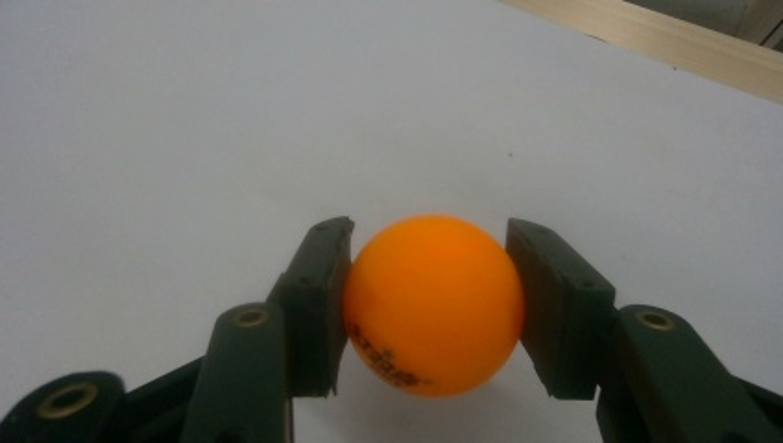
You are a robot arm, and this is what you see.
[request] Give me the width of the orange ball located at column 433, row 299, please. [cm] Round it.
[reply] 4 cm
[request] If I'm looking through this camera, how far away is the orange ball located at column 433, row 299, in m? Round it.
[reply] Roughly 0.07 m.
